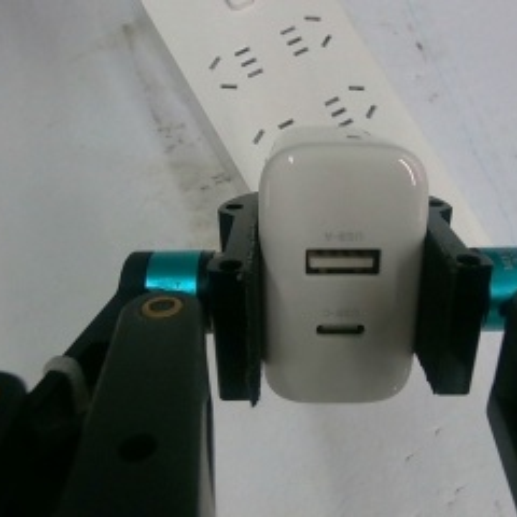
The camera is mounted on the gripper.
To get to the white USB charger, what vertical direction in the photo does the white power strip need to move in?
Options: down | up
down
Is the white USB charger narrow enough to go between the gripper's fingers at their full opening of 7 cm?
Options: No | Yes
Yes
